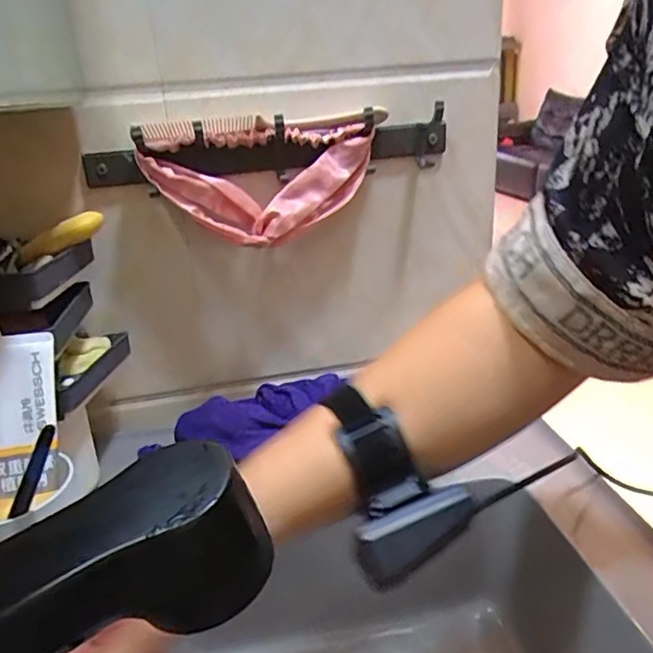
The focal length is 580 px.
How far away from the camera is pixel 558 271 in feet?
0.965

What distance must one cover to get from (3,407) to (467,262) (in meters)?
0.468

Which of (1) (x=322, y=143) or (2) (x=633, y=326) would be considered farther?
(1) (x=322, y=143)

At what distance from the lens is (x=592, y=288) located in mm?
282

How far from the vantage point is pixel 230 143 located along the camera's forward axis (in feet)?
1.671

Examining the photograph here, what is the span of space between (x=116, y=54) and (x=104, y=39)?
0.047 m

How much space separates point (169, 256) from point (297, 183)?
15.1 cm

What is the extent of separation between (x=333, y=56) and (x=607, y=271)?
35.8 cm

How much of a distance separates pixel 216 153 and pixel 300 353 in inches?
9.12

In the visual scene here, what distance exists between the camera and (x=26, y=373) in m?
0.414

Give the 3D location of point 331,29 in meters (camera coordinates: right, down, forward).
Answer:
(0.005, -0.262, 0.512)

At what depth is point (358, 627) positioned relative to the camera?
0.520 m

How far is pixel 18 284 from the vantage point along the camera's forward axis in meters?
0.409

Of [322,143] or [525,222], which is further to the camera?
[322,143]

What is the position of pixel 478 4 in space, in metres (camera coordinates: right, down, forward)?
(0.138, -0.292, 0.525)

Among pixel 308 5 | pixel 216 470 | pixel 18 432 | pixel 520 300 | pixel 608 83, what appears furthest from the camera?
pixel 308 5

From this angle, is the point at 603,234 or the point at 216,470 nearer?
the point at 216,470

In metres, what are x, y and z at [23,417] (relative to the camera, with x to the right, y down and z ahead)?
(-0.214, 0.064, 0.409)

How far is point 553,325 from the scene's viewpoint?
306 mm

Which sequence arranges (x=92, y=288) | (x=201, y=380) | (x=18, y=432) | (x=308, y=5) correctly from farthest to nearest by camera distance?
1. (x=201, y=380)
2. (x=92, y=288)
3. (x=308, y=5)
4. (x=18, y=432)

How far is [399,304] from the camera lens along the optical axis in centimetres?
64.0

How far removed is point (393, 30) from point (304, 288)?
254 mm

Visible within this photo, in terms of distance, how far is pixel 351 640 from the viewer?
1.688 ft
